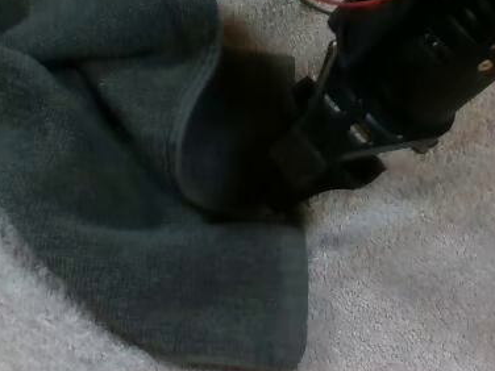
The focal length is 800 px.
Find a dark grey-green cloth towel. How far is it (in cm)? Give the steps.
Position in the image: (91, 91)
Opposite edges: (6, 212), (241, 51)
Apparent size = sqrt((241 - 6)^2 + (212 - 51)^2) = 285 px
True size ≈ 14.2 cm
Depth = focal length * true size / apparent size = 800 * 14.2 / 285 = 39.9 cm
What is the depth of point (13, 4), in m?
0.361
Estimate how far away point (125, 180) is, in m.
0.365
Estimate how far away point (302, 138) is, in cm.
33.5
